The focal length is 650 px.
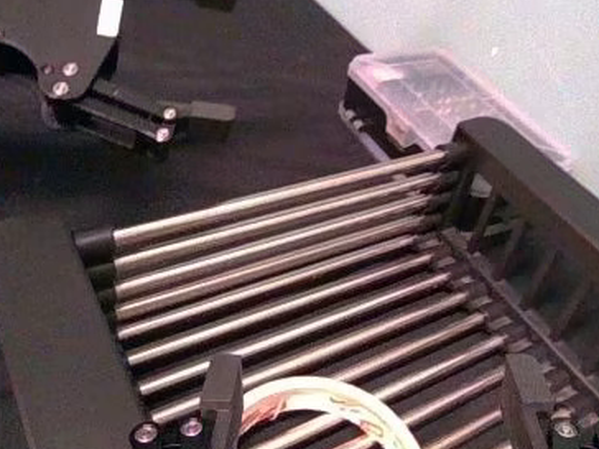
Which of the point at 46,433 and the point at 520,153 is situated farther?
the point at 520,153

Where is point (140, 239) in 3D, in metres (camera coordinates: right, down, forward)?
(-0.064, 0.006, 0.269)

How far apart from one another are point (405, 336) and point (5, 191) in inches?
9.56

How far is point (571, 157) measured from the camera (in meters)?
0.40

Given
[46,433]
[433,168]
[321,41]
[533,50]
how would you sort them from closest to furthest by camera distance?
[46,433] → [433,168] → [533,50] → [321,41]

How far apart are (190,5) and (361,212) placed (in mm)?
350

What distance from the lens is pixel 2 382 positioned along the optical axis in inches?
11.73

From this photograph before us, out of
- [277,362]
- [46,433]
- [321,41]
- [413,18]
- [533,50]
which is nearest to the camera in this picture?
[46,433]

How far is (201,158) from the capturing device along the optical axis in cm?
43.2

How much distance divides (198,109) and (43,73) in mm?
60

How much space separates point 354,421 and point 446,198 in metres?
0.14

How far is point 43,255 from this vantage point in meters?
0.24

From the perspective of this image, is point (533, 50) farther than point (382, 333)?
Yes

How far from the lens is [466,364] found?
32.7 cm

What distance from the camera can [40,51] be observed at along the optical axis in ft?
0.84

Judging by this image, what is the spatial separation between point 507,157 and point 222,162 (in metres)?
0.19

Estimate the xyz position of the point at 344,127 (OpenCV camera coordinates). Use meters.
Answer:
(0.034, -0.073, 0.479)

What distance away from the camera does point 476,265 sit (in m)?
0.37

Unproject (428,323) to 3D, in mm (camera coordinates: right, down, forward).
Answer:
(70, 53, 348)

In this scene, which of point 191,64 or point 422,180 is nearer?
point 422,180

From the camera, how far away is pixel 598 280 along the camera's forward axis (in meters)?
0.29

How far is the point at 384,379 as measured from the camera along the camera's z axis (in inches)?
12.55

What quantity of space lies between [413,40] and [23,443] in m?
0.40
